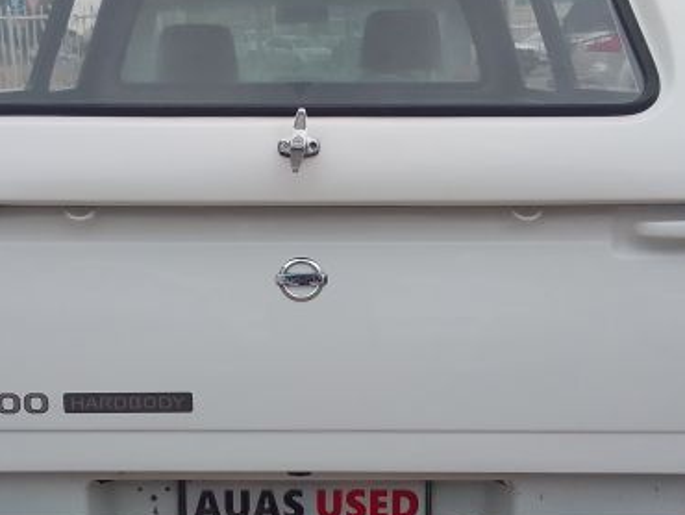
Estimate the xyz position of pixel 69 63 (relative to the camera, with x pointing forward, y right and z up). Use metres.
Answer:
(2.68, -0.61, 0.43)

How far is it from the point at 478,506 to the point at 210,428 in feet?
1.99

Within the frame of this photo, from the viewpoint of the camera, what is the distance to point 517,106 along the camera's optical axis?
2464 mm

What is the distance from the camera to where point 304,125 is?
91.4 inches

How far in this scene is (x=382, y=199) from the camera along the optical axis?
7.57 feet

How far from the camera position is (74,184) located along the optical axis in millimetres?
2273

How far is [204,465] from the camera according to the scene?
2381 mm

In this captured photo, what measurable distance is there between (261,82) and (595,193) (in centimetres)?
75

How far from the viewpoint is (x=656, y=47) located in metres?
2.55

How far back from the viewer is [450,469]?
7.89ft

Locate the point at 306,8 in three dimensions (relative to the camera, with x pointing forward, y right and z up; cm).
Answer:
(281, -9, 58)

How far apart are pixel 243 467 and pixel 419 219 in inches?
23.9

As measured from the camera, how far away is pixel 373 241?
7.73 ft

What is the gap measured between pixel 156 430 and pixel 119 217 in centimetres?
43

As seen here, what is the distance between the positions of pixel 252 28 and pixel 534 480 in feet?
3.92

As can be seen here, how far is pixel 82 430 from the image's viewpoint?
236cm

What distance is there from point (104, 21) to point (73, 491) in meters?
1.10

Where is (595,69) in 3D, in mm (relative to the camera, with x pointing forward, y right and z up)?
(2639, 540, 401)
